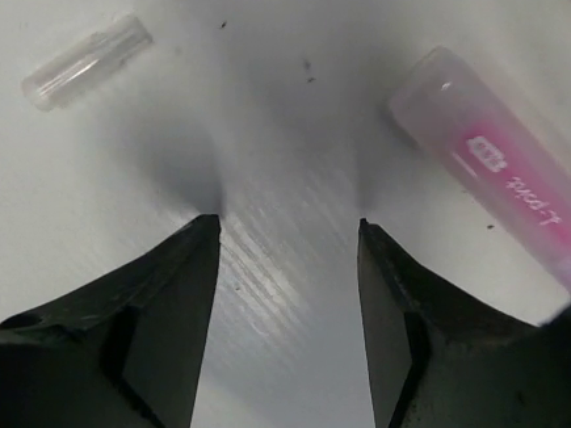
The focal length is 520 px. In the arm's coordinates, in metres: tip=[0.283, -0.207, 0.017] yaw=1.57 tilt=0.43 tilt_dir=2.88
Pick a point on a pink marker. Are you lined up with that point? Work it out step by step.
Pink marker: at (453, 116)
Where the gripper would land: (282, 218)
Error right in the picture ≈ 0.044 m
Error up in the picture ≈ 0.035 m
Picture right, in the arm's axes = (cos(yaw), sin(yaw)) = (cos(1.57), sin(1.57)) = (0.001, 1.000)
Picture up, in the arm's axes = (-sin(yaw), cos(yaw)) = (-1.000, 0.001)
Move = error right × picture right + error up × picture up = 0.044 × (0.001, 1.000) + 0.035 × (-1.000, 0.001) = (-0.035, 0.044) m
Target = tip + move = (0.283, -0.207) + (-0.035, 0.044) = (0.248, -0.163) m
Distance to move = √((-0.035)² + 0.044²) = 0.056 m
Lined up (within 0.02 m)? 0.056 ≥ 0.02, so no
